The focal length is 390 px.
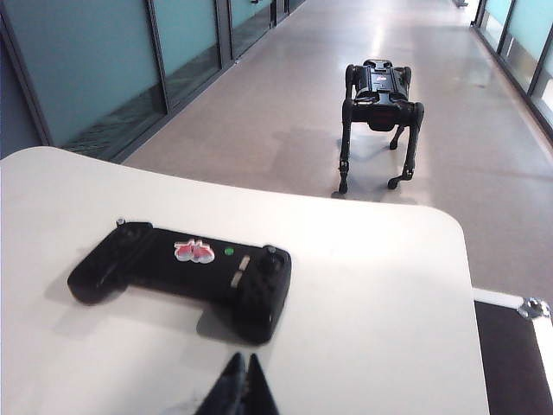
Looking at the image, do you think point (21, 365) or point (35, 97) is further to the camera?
point (35, 97)

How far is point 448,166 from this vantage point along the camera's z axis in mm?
1985

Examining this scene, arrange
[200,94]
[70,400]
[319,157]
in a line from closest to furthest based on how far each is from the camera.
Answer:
[70,400] → [319,157] → [200,94]

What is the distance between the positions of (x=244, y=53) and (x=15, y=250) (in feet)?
10.88

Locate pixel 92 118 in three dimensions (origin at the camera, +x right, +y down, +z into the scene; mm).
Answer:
(-840, -389, 1759)

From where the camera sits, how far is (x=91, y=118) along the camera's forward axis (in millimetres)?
1745

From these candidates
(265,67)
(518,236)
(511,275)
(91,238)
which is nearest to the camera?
(91,238)

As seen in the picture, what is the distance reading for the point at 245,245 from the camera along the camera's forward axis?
0.45 meters

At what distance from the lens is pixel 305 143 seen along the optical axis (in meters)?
2.18

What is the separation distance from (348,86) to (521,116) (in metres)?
1.32

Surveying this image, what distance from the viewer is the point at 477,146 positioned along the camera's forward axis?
7.080ft

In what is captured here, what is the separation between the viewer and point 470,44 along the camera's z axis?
3736 mm

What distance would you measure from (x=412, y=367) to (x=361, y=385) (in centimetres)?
5.2

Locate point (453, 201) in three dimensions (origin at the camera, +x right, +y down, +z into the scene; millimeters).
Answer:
(762, -23, 1750)

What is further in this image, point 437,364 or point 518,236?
point 518,236

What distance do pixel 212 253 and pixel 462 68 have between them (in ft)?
11.03

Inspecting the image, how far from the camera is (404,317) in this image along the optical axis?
40.1cm

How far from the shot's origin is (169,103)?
2.38m

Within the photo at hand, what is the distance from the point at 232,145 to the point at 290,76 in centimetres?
116.3

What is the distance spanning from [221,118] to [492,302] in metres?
2.04

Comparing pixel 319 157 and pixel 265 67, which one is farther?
pixel 265 67

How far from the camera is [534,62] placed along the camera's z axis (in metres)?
2.61

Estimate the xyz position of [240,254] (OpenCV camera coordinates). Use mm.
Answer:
(-45, 53, 433)
